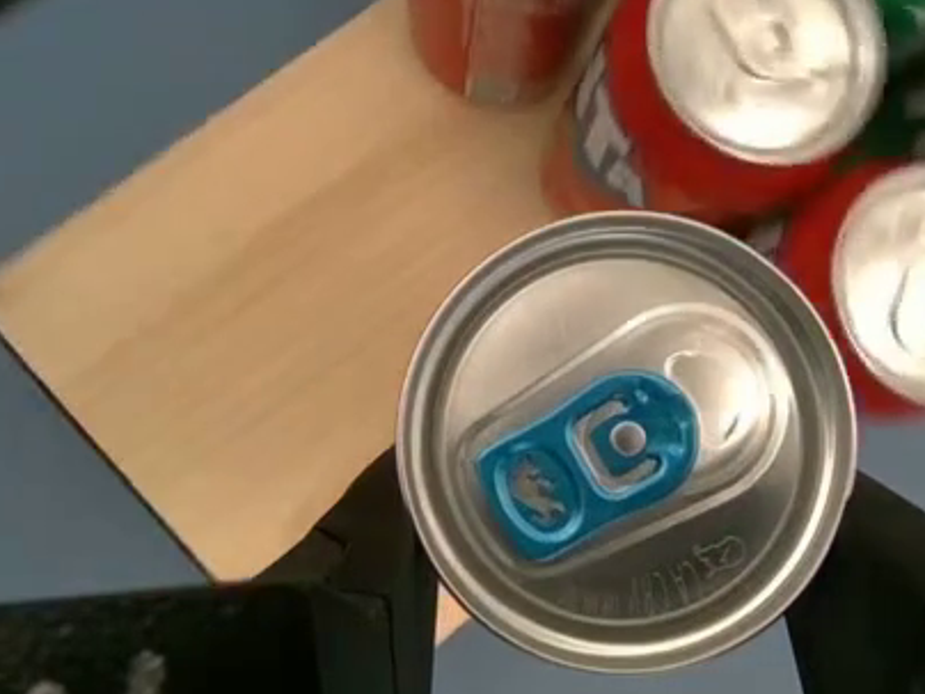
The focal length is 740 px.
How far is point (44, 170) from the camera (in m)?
0.286
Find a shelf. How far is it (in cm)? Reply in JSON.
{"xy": [262, 280], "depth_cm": 26.0}
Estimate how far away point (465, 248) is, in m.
0.272
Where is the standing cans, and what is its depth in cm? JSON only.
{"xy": [765, 40], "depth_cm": 16.7}
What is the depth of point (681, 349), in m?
0.088
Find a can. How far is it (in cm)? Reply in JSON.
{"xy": [630, 445], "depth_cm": 8.7}
